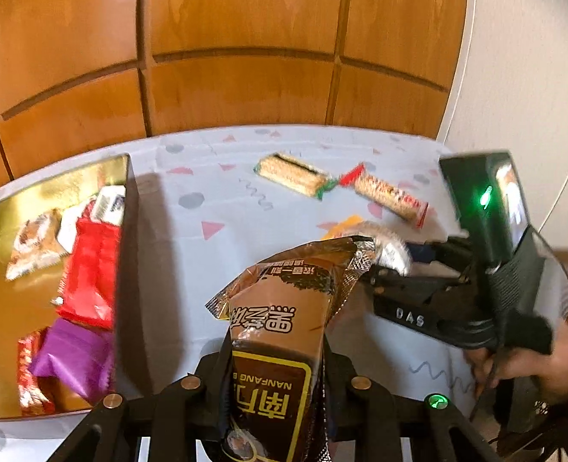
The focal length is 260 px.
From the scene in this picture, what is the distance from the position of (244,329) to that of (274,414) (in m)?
0.034

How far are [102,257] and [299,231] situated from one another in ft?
0.605

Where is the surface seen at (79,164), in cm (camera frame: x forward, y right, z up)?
(35.8, -36.6, 13.4)

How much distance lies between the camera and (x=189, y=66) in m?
0.405

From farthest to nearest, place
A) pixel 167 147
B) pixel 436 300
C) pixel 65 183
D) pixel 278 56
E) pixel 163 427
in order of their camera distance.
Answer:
pixel 278 56 → pixel 167 147 → pixel 65 183 → pixel 436 300 → pixel 163 427

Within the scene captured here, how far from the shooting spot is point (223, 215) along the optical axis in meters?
0.271

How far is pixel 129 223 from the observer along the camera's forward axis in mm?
191

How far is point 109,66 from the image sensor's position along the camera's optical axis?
338 mm

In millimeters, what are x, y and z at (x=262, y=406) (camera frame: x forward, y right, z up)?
(72, -7, -57)

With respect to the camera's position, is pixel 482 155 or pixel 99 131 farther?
pixel 99 131

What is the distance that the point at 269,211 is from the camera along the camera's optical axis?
0.284 meters

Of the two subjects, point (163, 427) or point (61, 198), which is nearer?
point (163, 427)

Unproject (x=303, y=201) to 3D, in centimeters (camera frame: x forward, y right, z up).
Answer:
(30.7, 2.3, 3.4)

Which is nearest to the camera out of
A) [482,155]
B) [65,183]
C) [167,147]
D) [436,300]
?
[482,155]

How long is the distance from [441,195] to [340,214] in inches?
8.68

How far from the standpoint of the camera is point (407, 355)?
6.53 inches

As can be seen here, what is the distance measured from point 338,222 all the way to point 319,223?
2.3 cm

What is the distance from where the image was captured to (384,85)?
0.538m

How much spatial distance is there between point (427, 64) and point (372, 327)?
27.17 inches

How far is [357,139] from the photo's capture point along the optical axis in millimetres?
508

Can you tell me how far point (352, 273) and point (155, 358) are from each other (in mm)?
137

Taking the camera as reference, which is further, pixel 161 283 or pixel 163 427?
pixel 161 283

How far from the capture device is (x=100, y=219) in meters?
0.219
